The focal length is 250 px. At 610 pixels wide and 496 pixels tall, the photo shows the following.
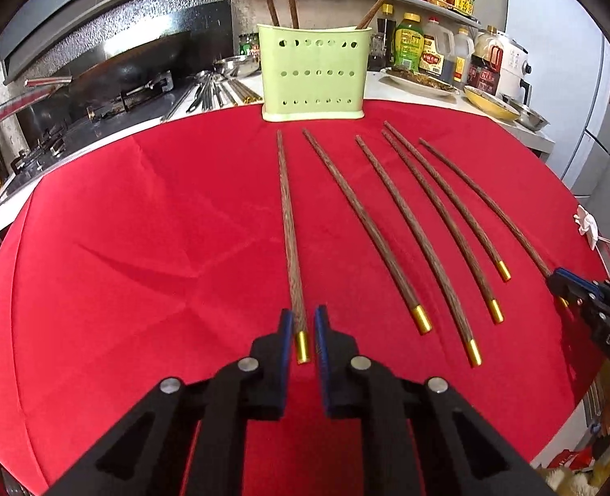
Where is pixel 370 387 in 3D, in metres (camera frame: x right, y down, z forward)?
(0.020, 0.041, 0.064)

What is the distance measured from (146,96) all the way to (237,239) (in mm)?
549

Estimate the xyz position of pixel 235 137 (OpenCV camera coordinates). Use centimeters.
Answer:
(-8.2, -13.3, 27.0)

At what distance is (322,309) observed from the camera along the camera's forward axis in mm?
115

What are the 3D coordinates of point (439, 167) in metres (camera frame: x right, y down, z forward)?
(0.148, -0.089, 0.237)

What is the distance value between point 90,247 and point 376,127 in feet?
1.15

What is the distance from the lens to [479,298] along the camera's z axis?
138mm

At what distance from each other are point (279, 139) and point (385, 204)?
14.4 cm

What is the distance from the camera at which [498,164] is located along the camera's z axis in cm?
26.5

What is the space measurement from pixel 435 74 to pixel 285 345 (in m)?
0.94

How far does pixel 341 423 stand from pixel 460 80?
1.01 meters

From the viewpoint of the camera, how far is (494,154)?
11.23 inches

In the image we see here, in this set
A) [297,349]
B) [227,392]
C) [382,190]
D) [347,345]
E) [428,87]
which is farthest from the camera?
[428,87]

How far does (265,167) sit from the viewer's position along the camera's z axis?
22.4cm

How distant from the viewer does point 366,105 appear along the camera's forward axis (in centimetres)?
35.0

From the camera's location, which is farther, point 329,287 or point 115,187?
point 115,187

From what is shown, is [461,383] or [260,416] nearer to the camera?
[260,416]

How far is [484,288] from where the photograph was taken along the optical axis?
13.9cm

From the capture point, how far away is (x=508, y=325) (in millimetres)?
124

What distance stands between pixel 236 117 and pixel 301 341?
1.036 ft

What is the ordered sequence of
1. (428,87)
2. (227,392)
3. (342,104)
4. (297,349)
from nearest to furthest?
(227,392) < (297,349) < (342,104) < (428,87)

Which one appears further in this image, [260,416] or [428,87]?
[428,87]

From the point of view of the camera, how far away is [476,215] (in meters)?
0.19
